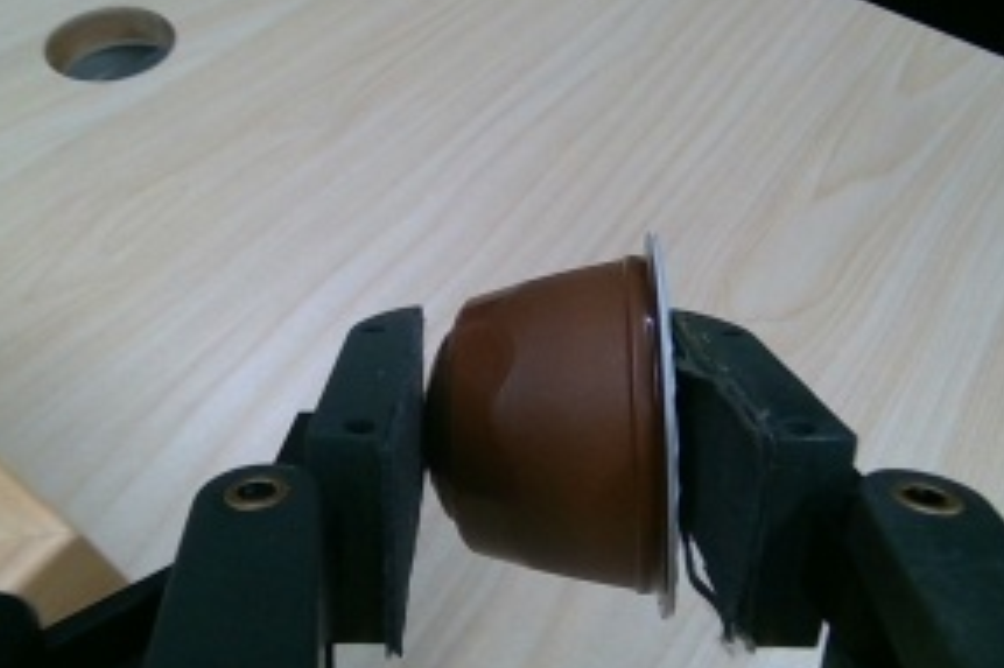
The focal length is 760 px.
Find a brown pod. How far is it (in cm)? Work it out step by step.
Location: (547, 386)
Edge pixels: (547, 278), (547, 568)
Span in pixels = 568 − 278 = 290 px
Actual span ≈ 3.7 cm
Depth = focal length × actual span / span in pixels = 760 × 3.7 / 290 = 9.7 cm
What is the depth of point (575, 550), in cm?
9.3
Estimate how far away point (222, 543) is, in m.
0.06
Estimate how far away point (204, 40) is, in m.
0.31
